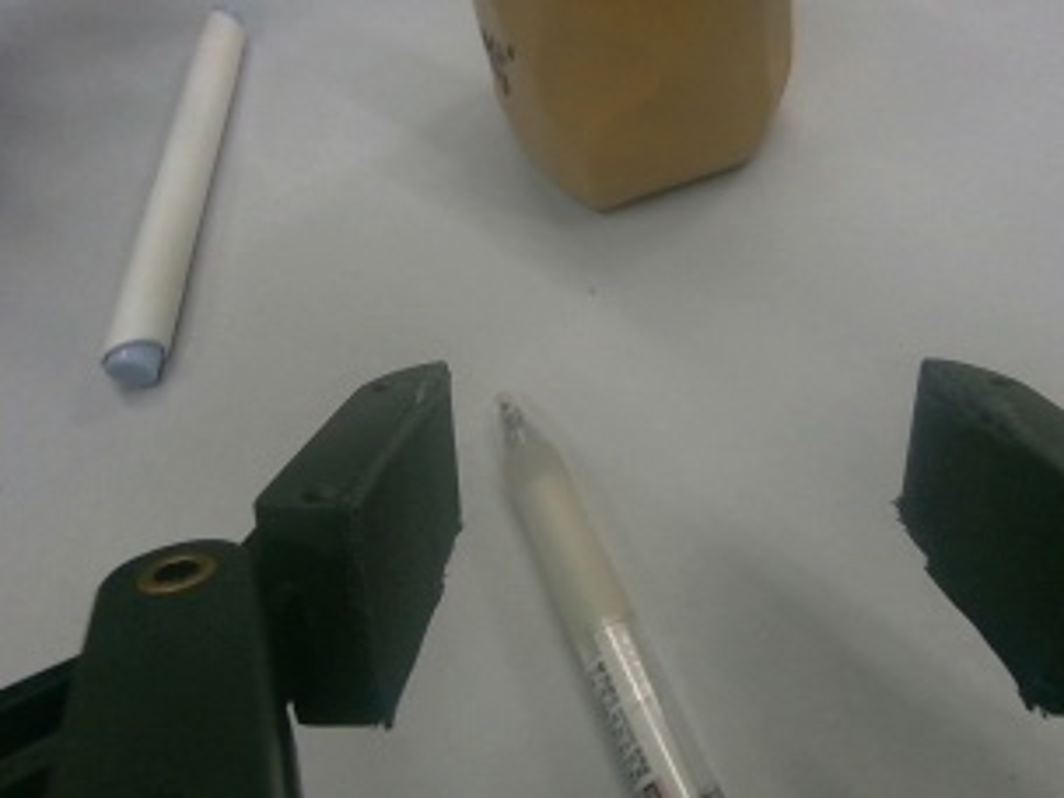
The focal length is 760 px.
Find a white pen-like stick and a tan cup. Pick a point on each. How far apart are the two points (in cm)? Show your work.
White pen-like stick: pixel (138, 344), depth ~ 16.9 cm
Tan cup: pixel (638, 78), depth ~ 15.8 cm
Difference across the image ~ 12.4 cm
Depth difference = 16.9 - 15.8 = 1.1 cm
Straight-line distance = sqrt(difference across the image**2 + depth difference**2) = sqrt(12.4**2 + 1.1**2) = 12.4 cm
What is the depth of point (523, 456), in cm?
15.4
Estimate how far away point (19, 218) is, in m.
0.212
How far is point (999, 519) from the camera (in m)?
0.083
